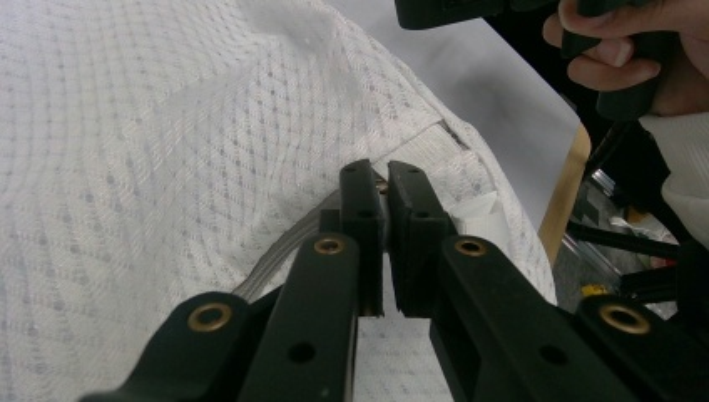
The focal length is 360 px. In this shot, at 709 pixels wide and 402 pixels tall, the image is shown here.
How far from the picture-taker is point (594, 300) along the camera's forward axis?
0.063 m

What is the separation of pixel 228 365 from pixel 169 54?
0.494ft

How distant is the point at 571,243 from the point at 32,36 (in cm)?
137.8

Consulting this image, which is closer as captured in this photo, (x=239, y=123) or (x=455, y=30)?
(x=239, y=123)

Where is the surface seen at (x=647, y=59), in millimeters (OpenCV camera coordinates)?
(140, -68, 172)

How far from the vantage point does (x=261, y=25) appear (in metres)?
0.186

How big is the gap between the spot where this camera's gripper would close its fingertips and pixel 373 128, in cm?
4.3

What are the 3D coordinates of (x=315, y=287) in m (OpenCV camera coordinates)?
(-0.007, 0.015, 0.064)

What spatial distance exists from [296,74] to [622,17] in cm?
14.1

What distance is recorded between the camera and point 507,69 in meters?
0.277

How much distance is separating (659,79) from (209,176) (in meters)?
0.222

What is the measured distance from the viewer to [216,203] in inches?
5.67

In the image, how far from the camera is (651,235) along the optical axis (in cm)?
134.7

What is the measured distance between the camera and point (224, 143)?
15.4 centimetres

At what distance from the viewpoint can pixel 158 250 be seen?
0.128 metres

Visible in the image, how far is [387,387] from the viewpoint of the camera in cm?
14.3

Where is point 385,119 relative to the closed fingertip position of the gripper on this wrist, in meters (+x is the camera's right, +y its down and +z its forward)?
(0.002, -0.034, 0.030)

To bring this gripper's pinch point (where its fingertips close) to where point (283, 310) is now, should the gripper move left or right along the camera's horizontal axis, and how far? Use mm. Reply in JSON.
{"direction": "left", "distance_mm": 21}

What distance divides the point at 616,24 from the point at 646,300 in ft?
4.746

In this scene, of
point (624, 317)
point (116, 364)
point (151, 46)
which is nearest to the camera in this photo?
point (624, 317)

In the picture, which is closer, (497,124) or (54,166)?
(54,166)

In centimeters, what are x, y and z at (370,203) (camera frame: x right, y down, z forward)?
(0.4, 0.1, 8.9)

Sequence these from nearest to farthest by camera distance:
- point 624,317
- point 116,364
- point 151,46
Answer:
1. point 624,317
2. point 116,364
3. point 151,46

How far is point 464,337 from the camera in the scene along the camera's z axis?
0.072 meters

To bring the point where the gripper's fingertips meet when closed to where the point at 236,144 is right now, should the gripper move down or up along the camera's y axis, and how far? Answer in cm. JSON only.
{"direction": "up", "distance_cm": 2.6}

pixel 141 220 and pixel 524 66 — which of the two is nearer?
pixel 141 220
